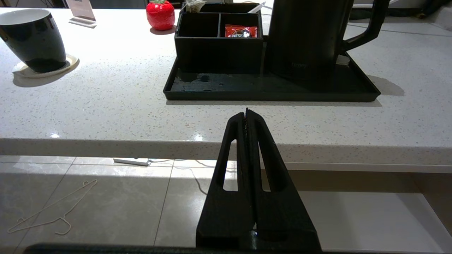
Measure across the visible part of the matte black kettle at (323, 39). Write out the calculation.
Real span ≈ 17.7 cm
Endpoints: (267, 39), (372, 39)
Span in pixels = 372 - 267 = 105 px
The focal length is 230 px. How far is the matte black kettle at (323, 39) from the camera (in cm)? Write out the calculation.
Distance from the camera = focal length × real span / span in pixels = 230 × 17.7 / 105 = 38.8 cm
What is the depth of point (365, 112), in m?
0.359
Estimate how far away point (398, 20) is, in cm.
66.5
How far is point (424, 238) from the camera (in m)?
0.637
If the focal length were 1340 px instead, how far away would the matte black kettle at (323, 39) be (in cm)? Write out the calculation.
Distance from the camera = focal length × real span / span in pixels = 1340 × 17.7 / 105 = 225.9 cm
